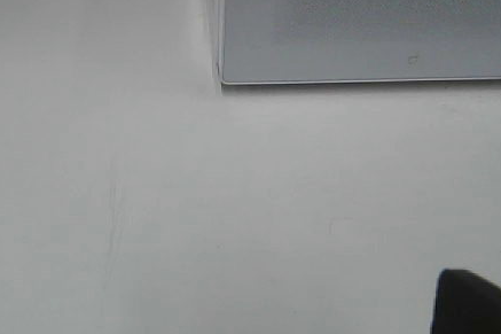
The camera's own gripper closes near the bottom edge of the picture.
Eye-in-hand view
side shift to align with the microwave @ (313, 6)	9 cm right.
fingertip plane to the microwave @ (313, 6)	38 cm.
